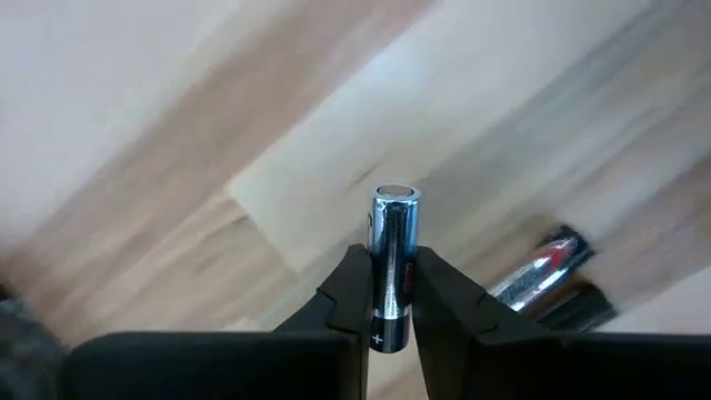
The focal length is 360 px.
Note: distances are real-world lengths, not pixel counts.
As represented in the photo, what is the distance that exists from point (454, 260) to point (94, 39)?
0.489 feet

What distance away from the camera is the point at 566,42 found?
0.368ft

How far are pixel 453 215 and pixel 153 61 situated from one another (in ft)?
0.387

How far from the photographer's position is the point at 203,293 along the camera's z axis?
0.143 meters

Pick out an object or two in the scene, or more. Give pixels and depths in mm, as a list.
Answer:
- silvery cylindrical battery (391,265): 90 mm

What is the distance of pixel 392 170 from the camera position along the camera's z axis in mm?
126

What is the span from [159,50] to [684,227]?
0.625 ft

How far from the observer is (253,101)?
0.125m

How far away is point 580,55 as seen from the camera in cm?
11.3

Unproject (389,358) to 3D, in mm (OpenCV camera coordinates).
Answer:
(12, 61, 142)

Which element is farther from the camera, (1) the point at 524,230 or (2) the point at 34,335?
(2) the point at 34,335

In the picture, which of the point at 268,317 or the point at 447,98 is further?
the point at 268,317

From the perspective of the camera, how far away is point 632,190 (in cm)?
12.1

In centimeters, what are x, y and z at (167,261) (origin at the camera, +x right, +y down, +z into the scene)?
(-7.6, 2.2, 14.1)

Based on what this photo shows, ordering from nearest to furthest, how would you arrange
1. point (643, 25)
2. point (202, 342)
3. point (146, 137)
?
point (202, 342) → point (643, 25) → point (146, 137)

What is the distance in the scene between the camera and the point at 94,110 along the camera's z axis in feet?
0.426

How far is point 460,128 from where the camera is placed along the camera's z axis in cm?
12.1

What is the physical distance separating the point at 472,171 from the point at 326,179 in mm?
51
